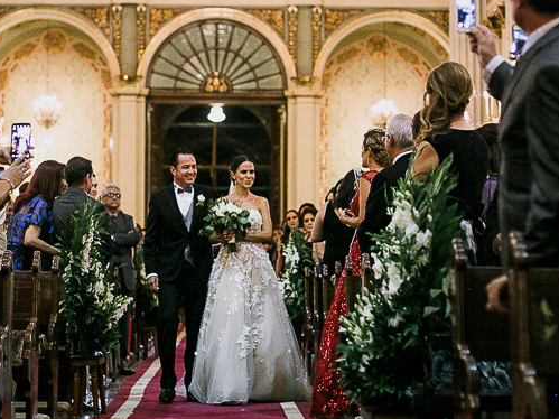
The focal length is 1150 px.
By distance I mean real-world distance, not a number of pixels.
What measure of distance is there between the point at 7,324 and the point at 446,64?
2.28 metres

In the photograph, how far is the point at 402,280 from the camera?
176 inches

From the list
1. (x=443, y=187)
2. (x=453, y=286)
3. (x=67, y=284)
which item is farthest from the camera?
(x=67, y=284)

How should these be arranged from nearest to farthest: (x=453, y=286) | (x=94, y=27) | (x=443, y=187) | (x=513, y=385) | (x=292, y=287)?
(x=513, y=385) < (x=453, y=286) < (x=443, y=187) < (x=292, y=287) < (x=94, y=27)

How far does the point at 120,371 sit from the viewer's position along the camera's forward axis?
10.8 m

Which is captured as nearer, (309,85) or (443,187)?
(443,187)

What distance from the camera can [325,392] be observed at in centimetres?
708

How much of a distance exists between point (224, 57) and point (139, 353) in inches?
311

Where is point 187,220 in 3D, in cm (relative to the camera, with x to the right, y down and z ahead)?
(-70, 8, 871)

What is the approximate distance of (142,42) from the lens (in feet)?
62.6

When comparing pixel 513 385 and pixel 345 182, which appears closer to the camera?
pixel 513 385

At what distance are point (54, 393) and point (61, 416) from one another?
10.5 inches

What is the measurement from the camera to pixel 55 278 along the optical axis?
6820mm

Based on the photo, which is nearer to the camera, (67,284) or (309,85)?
(67,284)

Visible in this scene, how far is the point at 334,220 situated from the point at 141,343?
5.64 m

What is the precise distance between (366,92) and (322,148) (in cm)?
151

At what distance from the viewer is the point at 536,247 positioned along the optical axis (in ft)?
10.4

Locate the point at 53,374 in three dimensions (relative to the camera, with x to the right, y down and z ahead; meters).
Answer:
(-1.37, 1.00, 6.98)

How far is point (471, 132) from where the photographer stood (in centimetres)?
497

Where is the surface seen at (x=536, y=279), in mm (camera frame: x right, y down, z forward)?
(653, 178, 2970)

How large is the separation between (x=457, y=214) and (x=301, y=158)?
1445cm

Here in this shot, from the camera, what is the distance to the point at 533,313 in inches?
117

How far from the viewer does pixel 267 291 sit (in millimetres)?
8476
